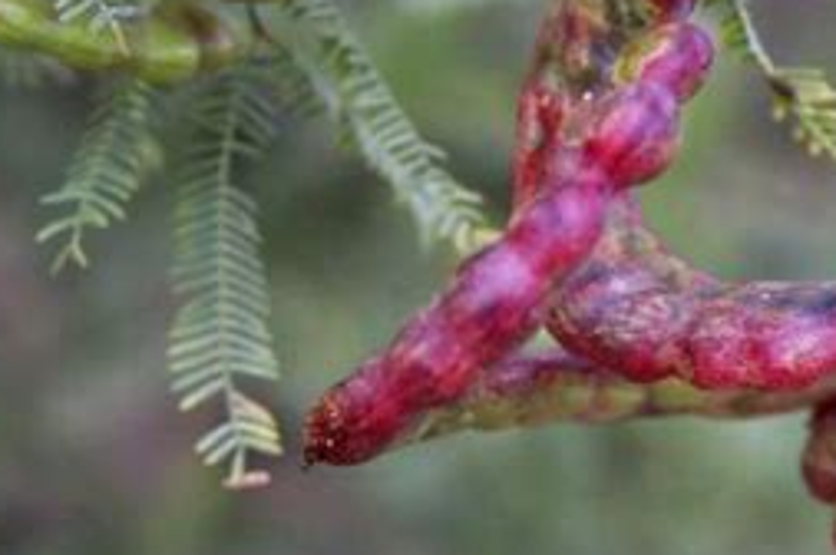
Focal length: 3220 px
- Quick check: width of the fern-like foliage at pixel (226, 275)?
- I'd put it at 0.4 inches.
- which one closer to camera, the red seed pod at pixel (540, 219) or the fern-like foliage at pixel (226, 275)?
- The red seed pod is the nearer one.
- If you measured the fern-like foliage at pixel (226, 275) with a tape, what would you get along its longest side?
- About 1.8 inches, I think.
